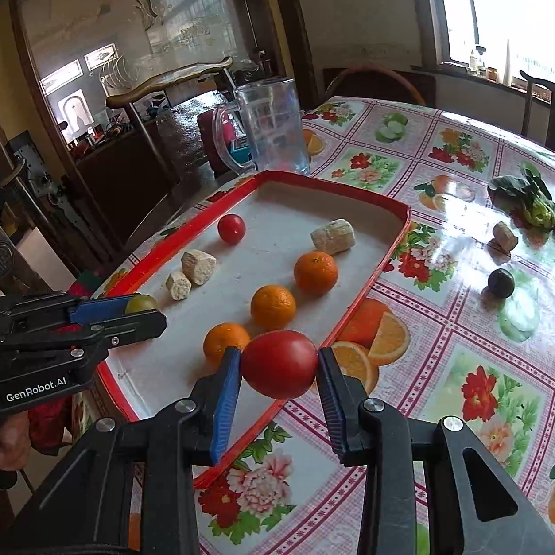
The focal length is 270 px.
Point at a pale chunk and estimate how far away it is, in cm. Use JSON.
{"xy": [504, 235], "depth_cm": 20.3}
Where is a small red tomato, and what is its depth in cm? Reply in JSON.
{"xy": [232, 228], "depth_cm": 27.9}
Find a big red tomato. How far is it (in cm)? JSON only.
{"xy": [278, 363], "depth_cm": 10.4}
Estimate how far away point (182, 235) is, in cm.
29.2
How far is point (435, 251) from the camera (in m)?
0.233
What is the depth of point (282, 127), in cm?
30.7
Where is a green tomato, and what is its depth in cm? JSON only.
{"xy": [141, 303], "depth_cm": 16.4}
